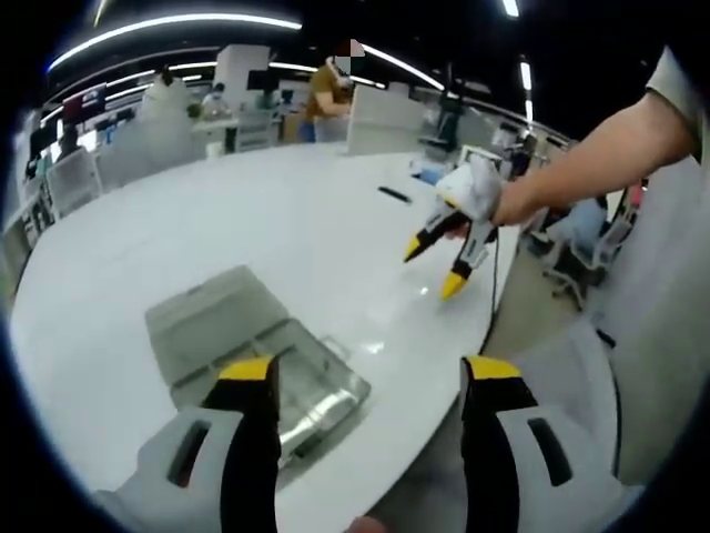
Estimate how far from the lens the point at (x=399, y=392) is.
23.4 centimeters
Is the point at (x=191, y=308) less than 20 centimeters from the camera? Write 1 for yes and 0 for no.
0
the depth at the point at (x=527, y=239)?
275.0 centimeters
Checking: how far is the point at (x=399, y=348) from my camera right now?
28.5 centimeters
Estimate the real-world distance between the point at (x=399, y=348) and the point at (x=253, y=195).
53.0 centimeters
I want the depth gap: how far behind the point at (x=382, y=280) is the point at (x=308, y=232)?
7.9 centimeters
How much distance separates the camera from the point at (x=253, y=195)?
57.1 centimeters
